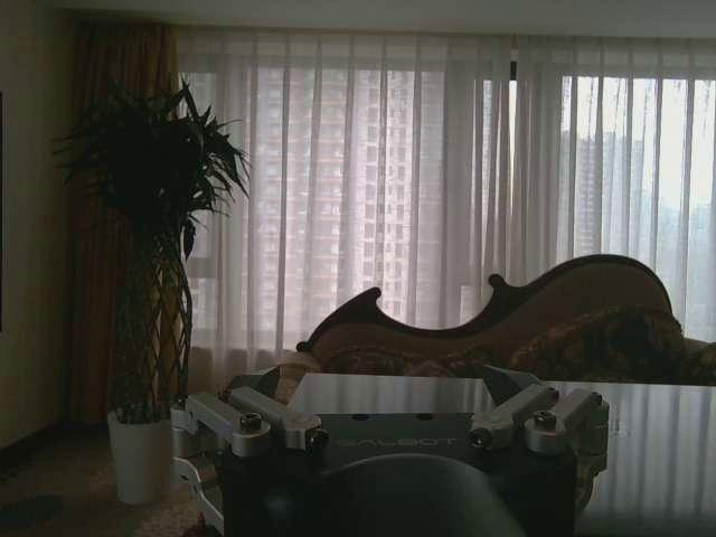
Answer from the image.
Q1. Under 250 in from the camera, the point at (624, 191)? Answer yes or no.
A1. yes

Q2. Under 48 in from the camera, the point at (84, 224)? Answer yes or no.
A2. no

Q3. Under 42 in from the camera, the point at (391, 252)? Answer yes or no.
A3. no

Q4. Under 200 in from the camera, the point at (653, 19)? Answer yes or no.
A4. yes

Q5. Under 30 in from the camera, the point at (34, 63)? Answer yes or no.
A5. no

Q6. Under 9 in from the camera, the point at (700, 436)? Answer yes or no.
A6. no

